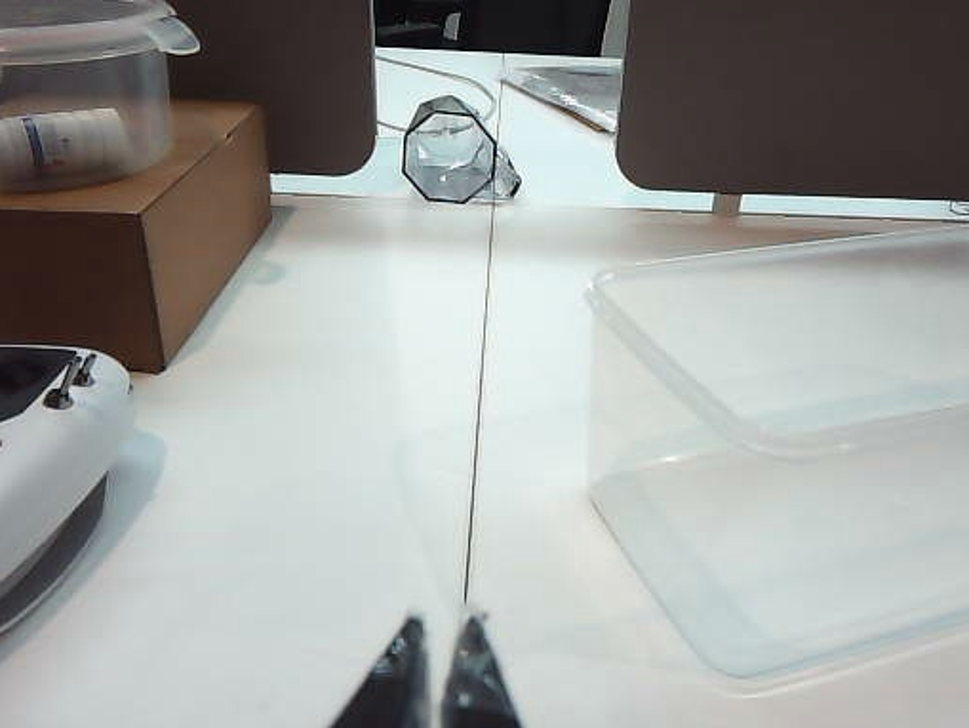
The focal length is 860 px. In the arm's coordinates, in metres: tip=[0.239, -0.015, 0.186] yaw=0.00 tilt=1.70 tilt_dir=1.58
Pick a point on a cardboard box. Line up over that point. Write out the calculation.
Cardboard box: at (88, 246)
Going straight down, the gripper lands: below the picture
Error right in the picture ≈ -0.225 m
Error up in the picture ≈ 0.367 m
Picture right, in the arm's axes = (cos(yaw), sin(yaw)) = (cos(0.00), sin(0.00)) = (1.000, 0.000)
Picture up, in the arm's axes = (-sin(yaw), cos(yaw)) = (0.000, 1.000)
Move = error right · picture right + error up · picture up = -0.225 · (1.000, 0.000) + 0.367 · (0.000, 1.000) = (-0.225, 0.367) m
New position = tip + move = (0.239, -0.015) + (-0.225, 0.367) = (0.014, 0.352) m
Distance to move = √((-0.225)² + 0.367²) = 0.430 m
Lined up already (within 0.02 m)? 0.430 ≥ 0.02, so no
